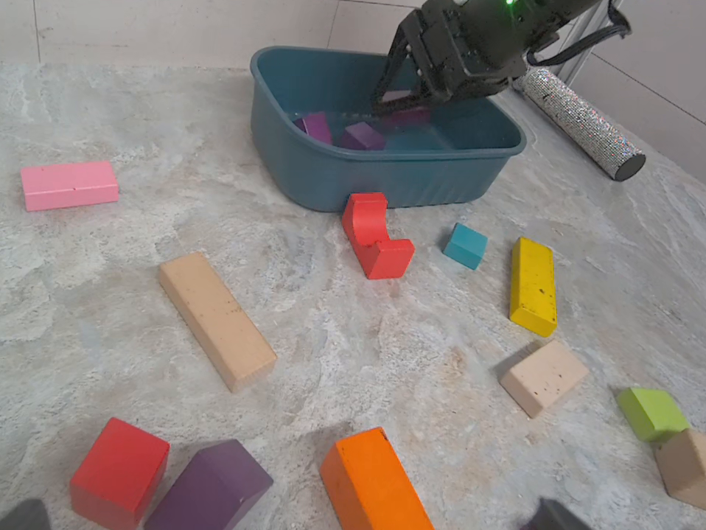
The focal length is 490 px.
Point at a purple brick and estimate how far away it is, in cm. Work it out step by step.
Position in the image: (221, 483)
Edge pixels: (176, 480), (231, 529)
Apparent size = sqrt((231 - 176)**2 + (529 - 480)**2) = 74 px
True size ~ 3.0 cm
Distance = focal length * true size / apparent size = 490 * 3.0 / 74 = 19.9 cm
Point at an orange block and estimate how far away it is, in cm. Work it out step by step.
Position in the image: (388, 529)
Edge pixels: (342, 527), (415, 491)
Apparent size = sqrt((415 - 342)**2 + (527 - 491)**2) = 81 px
True size ~ 3.7 cm
Distance = focal length * true size / apparent size = 490 * 3.7 / 81 = 22.4 cm
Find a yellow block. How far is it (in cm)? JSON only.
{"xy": [530, 280], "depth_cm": 38.1}
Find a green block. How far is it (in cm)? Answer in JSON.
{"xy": [648, 406], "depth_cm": 32.0}
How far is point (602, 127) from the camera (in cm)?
60.0
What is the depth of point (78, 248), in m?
0.318
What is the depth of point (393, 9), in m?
0.627
